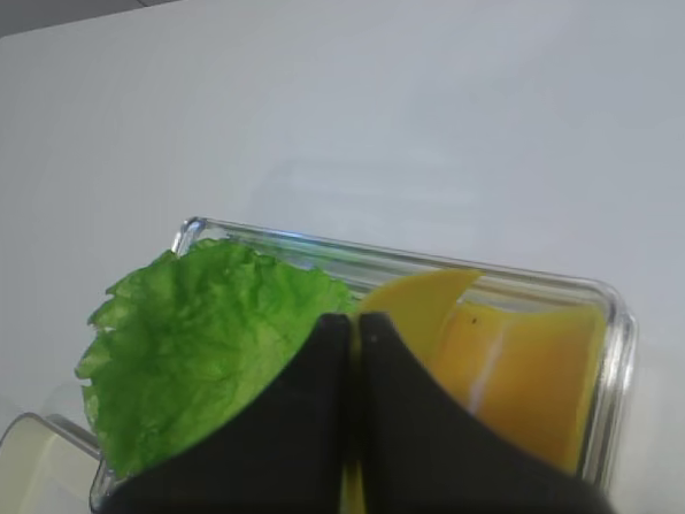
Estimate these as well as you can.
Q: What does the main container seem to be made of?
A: It seems to be made of clear plastic or glass.
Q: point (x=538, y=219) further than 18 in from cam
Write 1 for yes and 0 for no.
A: 0
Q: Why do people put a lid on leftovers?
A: To keep them fresh longer
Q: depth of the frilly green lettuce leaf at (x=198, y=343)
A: 10.2 in
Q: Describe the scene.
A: A clear container on a pale surface holds a frilly green leaf and some flat yellow-orange pieces that look like cheese slices. A dark gripper reaches in from the bottom of the view, over the yellow pieces. Part of another container shows at the lower left.
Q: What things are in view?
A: A frilly green leaf, yellow-orange slices, a clear container, part of another container, a pale surface and a dark gripper.
